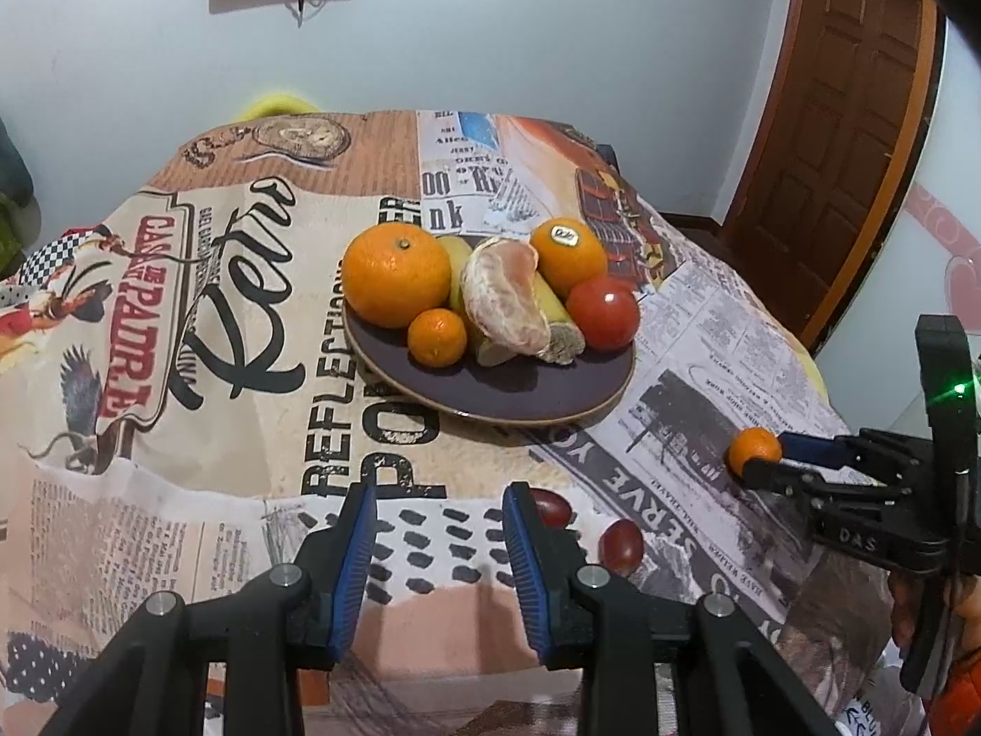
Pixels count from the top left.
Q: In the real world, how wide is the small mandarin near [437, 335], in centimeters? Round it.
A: 3 centimeters
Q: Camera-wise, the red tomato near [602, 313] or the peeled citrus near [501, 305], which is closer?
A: the peeled citrus
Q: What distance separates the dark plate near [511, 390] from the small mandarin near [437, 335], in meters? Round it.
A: 0.05 meters
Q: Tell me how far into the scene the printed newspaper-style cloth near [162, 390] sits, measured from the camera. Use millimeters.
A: 218 millimeters
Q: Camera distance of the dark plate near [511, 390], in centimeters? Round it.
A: 25 centimeters
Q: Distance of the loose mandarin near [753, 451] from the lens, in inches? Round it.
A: 8 inches
